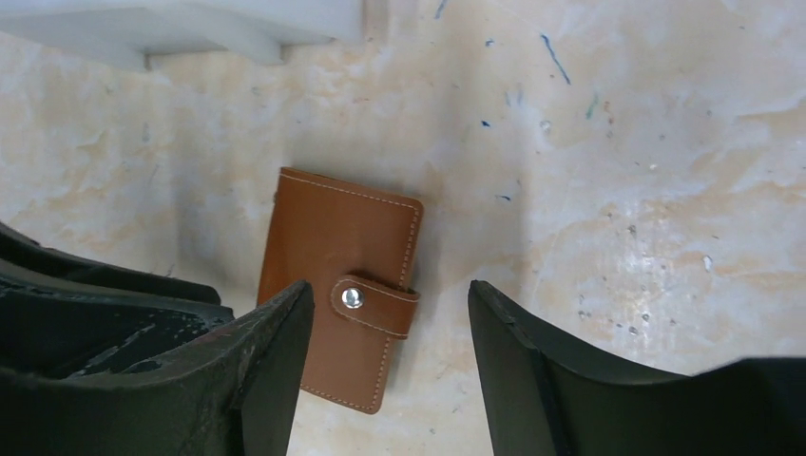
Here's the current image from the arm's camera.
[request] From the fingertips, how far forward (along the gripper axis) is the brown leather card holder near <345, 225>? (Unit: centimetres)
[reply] 4 cm from the fingertips.
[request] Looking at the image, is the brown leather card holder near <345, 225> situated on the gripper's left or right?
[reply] Left, judging by the image.
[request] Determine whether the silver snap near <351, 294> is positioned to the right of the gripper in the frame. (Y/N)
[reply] N.
